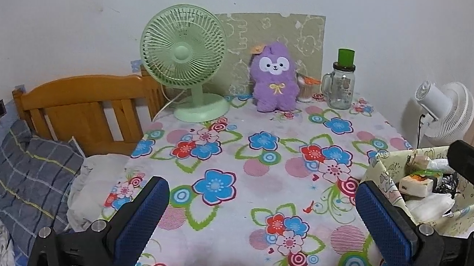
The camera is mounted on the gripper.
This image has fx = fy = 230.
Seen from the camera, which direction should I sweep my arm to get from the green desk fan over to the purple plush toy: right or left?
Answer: right
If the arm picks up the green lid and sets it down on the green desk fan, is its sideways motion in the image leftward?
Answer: yes
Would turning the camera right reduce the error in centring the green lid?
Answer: yes
